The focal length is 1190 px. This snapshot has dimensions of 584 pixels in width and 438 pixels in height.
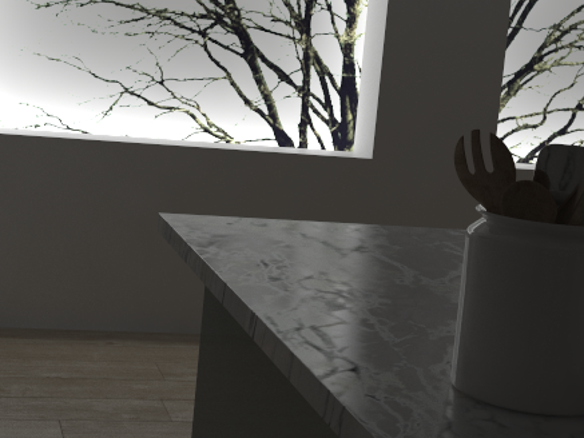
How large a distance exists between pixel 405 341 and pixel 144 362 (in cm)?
246

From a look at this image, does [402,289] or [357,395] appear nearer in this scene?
[357,395]

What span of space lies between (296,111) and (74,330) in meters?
1.27

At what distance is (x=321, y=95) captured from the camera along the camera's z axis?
4804mm

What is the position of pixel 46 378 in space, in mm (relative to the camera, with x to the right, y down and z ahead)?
(-759, 491, 3660)

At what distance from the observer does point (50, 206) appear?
165 inches

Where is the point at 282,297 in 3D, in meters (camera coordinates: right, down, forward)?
(-0.01, 0.12, 1.77)

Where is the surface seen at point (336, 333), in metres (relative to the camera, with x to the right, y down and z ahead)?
(0.06, 0.15, 1.59)

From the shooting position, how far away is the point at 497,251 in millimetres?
1318

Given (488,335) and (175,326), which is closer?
(488,335)

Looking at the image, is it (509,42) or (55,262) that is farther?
(509,42)

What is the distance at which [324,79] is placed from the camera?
4.80 m

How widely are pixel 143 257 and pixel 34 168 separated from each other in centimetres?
51

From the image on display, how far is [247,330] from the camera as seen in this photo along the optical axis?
66.5 inches

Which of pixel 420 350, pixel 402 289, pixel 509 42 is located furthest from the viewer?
pixel 509 42

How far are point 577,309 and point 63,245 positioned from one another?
3123 millimetres

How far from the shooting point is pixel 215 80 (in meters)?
4.68

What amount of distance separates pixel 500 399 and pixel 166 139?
325cm

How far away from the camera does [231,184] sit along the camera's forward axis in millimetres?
4348

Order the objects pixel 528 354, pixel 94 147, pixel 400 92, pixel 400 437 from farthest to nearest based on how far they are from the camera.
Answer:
pixel 400 92, pixel 94 147, pixel 528 354, pixel 400 437

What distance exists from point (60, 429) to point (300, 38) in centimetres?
210

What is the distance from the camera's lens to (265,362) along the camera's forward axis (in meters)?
1.94

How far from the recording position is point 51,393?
3.52 metres
